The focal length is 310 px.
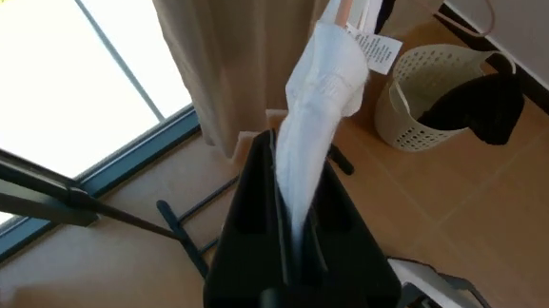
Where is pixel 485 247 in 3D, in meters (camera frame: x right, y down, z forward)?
(0.867, 0.386, 1.314)

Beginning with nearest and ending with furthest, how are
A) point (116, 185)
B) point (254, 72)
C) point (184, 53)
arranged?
1. point (184, 53)
2. point (254, 72)
3. point (116, 185)

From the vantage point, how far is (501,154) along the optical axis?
1.485m

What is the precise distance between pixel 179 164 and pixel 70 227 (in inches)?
20.72

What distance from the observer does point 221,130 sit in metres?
1.142

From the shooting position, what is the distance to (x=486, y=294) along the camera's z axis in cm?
124.1

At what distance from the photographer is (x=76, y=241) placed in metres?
1.268

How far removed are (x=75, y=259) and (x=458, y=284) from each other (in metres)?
1.447

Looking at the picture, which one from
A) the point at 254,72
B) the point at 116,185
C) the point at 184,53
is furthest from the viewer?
the point at 116,185

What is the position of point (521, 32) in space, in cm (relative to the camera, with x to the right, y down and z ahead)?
(114.3, -56.3, 148.7)

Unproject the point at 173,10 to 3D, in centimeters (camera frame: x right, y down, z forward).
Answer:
(-19.5, -27.7, 58.9)

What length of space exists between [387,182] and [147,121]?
1.116 m

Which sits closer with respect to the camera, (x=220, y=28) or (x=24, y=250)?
(x=220, y=28)

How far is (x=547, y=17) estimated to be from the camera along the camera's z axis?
1.372 meters

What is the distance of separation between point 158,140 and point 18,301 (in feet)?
2.752

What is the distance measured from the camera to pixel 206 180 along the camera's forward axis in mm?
1394

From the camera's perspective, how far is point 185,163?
4.659ft

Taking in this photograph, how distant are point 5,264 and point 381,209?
159.2 cm

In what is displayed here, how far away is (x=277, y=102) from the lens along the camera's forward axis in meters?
1.407

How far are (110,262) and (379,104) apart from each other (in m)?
1.343

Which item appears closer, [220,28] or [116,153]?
[220,28]

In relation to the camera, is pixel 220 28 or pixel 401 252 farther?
pixel 401 252

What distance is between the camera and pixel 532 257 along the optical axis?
51.19 inches
